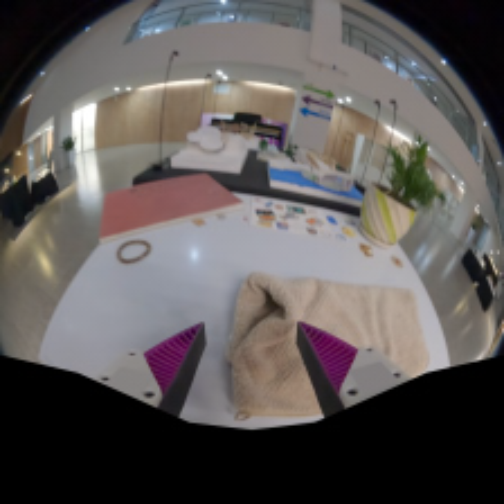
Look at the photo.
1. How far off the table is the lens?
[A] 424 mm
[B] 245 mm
[B]
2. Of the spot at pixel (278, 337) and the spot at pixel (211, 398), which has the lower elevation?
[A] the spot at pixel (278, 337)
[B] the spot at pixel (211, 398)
[B]
